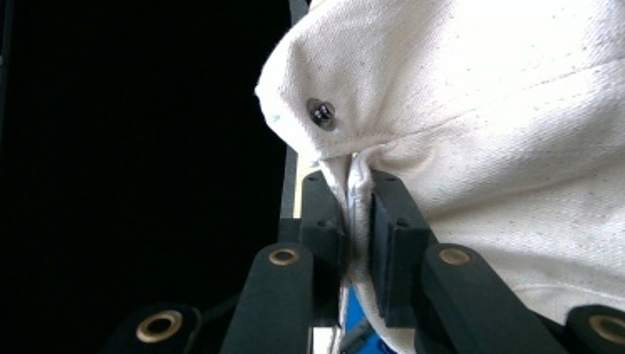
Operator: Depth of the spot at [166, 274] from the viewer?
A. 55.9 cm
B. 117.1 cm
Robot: B
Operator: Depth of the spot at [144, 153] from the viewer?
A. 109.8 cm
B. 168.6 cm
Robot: A
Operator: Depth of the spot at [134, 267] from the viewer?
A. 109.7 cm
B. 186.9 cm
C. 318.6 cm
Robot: A
